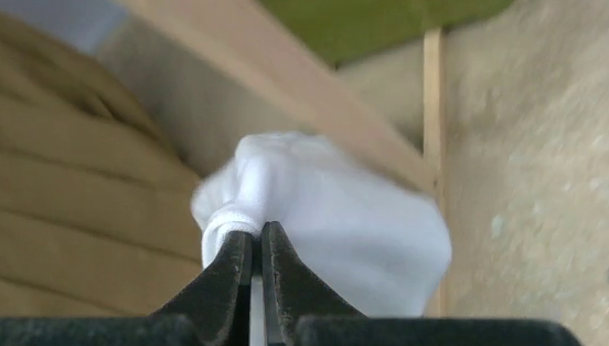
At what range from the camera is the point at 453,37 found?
0.41 metres

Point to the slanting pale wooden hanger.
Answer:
(227, 30)

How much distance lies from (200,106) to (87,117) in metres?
0.16

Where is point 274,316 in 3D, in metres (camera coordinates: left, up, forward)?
(0.005, -0.024, 0.080)

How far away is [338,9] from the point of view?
34.9 centimetres

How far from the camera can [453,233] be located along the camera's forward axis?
14.79 inches

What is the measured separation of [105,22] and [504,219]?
2.001ft

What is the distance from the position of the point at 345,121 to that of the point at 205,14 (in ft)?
0.31

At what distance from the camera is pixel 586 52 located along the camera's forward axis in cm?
36.4

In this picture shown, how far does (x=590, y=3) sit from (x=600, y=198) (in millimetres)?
146

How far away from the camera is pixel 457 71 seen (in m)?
0.41

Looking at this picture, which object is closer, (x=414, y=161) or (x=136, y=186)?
(x=414, y=161)

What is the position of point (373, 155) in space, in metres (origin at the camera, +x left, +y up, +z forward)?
(-0.034, 0.009, 0.243)

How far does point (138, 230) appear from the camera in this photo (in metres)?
0.44

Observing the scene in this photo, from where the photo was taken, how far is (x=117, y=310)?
0.41m

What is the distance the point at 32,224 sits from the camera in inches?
14.86

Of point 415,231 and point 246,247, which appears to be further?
point 415,231

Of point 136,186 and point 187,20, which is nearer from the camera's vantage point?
point 187,20
